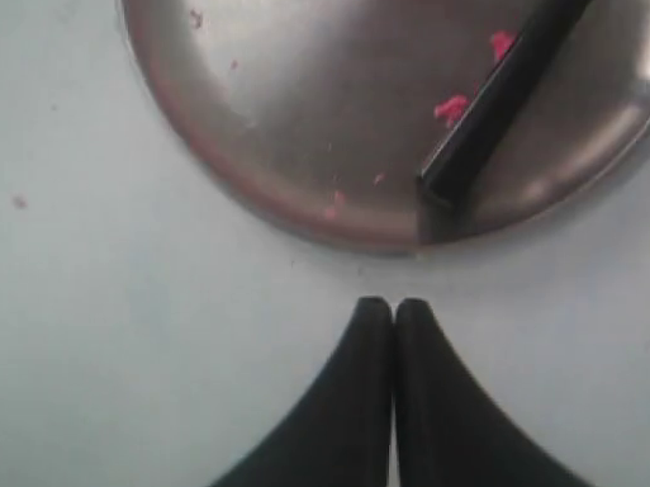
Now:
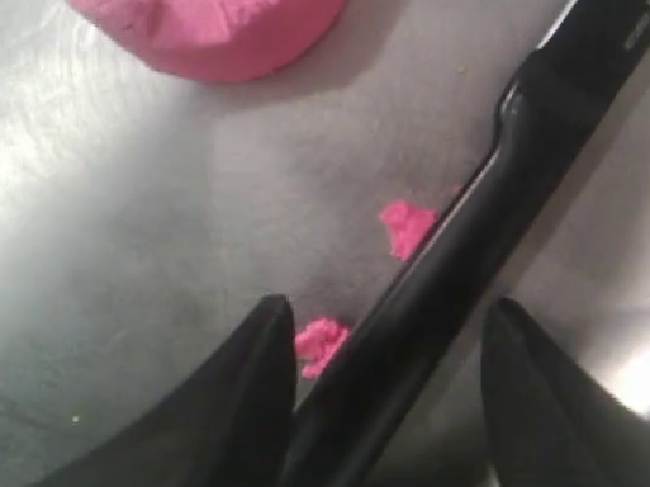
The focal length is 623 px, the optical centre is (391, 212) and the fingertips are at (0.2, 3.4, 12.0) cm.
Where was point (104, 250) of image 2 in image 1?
[344, 58]
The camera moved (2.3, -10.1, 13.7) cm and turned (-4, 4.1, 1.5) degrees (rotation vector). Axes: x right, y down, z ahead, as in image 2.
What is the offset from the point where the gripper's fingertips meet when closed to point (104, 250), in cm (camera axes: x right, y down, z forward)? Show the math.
In image 1: (344, 58)
Lens distortion: small
With the camera's turn undone = (344, 58) rotated by (4, -4.1, -1.5) degrees = (293, 11)
Parallax in y = 11 - 250 = -239 px
Pixels from centre = 11 - 212 = -201 px
Depth = (focal length × move down - pixels from centre × move ahead) / parallax = (623 × (-10.1) - (-201) × 13.7) / (-239) = (-6292.3 - (-2753.7)) / (-239) = -3538.6 / (-239) = 14.8 cm
Right of the camera = (x - centre x) × depth / focal length = (104 - 391) × 14.8 / 623 = -6.8 cm
Down from the camera = (y - centre y) × depth / focal length = (250 - 212) × 14.8 / 623 = 0.9 cm
Offset = (right, down, depth) - fingertips = (-6.8, 0.9, 14.8) - (0.2, 3.4, 12.0) = (-7.0, -2.5, 2.8) cm
Between the fingers? no
